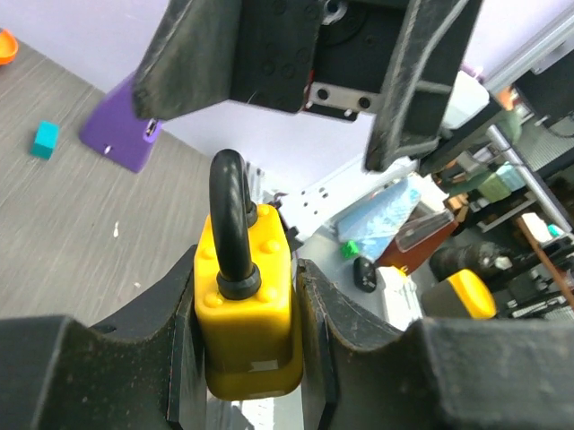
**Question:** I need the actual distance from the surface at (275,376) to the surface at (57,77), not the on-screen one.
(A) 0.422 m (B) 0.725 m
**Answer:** (B) 0.725 m

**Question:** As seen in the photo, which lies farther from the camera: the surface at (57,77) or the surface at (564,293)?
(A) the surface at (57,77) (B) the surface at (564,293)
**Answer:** (B) the surface at (564,293)

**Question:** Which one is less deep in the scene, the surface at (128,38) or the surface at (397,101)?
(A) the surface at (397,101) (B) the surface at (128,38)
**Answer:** (A) the surface at (397,101)

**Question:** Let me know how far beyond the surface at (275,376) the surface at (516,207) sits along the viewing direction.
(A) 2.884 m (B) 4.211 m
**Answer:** (B) 4.211 m

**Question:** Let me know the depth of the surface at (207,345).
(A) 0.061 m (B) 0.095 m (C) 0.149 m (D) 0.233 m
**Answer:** (B) 0.095 m

